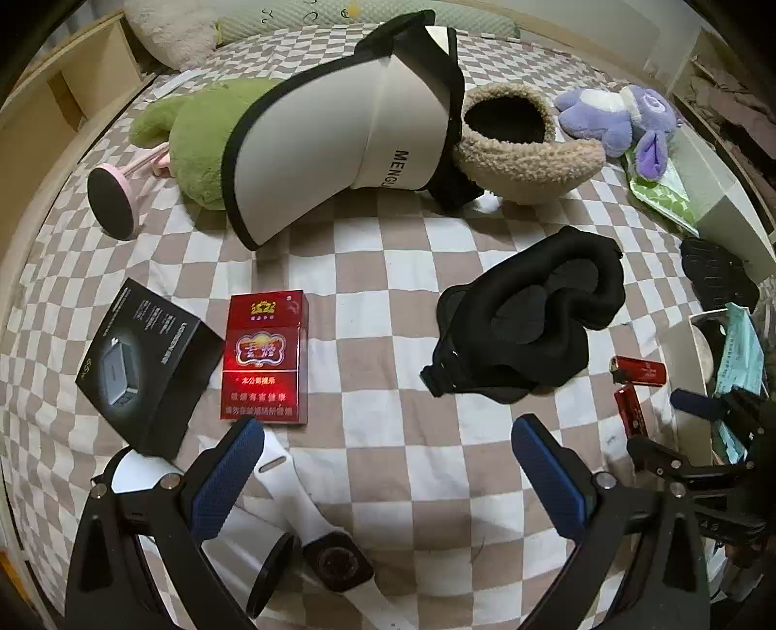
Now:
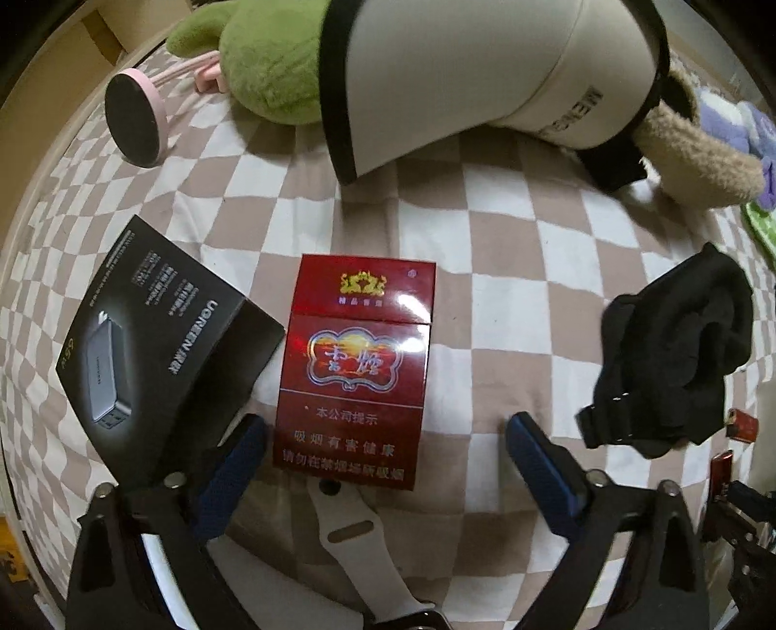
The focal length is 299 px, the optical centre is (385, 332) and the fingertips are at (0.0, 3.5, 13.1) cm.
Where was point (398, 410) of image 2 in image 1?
[285, 373]
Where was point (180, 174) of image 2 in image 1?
[150, 247]
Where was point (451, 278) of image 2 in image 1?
[322, 299]
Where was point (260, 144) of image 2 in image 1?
[204, 222]
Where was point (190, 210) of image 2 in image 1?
[161, 273]
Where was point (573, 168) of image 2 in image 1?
[422, 203]
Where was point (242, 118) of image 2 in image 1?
[190, 202]
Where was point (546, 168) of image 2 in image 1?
[398, 209]
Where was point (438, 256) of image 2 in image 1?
[314, 286]
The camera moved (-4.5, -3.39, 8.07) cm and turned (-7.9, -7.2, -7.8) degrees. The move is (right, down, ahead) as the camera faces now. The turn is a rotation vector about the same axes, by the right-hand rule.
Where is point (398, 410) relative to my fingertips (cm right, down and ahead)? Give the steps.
In image 1: (285, 373)
Lens distortion: small
Corrected for the turn = (285, 373) rotated by (7.9, 7.2, 7.8) degrees = (324, 320)
Parallax in y = 320 - 410 = -90 px
Pixels from centre = 320 - 332 = -12 px
Depth = (focal length * move down - pixels from centre * move ahead) / parallax = (299 * (-3.39) - (-12) * 8.07) / (-90) = (-1013.61 - (-96.84)) / (-90) = -916.77 / (-90) = 10.2 cm
Right of the camera = (x - centre x) * depth / focal length = (398 - 385) * 10.2 / 299 = 0.4 cm
Down from the camera = (y - centre y) * depth / focal length = (410 - 332) * 10.2 / 299 = 2.7 cm
From the fingertips = (right, down, depth) - fingertips = (0.4, 2.7, 10.2) - (0.0, 3.5, 13.1) = (0.4, -0.8, -2.9) cm
Is that point where the fingertips would close? maybe
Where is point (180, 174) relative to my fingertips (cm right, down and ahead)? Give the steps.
In image 1: (150, 247)
Lens distortion: too large to triangulate
Depth by eye: about 15.5 cm
Right of the camera: about -14.8 cm
Down from the camera: about -11.4 cm
From the fingertips = (right, down, depth) - fingertips = (-14.8, -11.4, 15.5) - (0.0, 3.5, 13.1) = (-14.8, -14.9, 2.4) cm
Is that point where the fingertips would close? no
